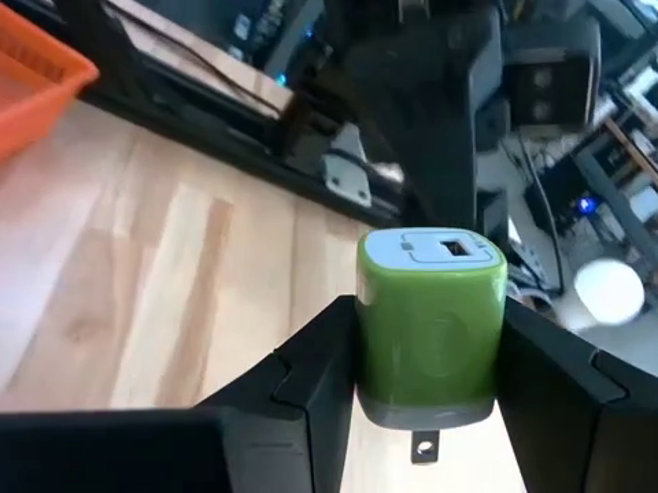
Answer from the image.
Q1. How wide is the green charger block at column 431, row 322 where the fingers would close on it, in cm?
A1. 2.7 centimeters.

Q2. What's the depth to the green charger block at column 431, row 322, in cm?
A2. 8.2 centimeters.

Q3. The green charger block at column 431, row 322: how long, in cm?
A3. 4.3 centimeters.

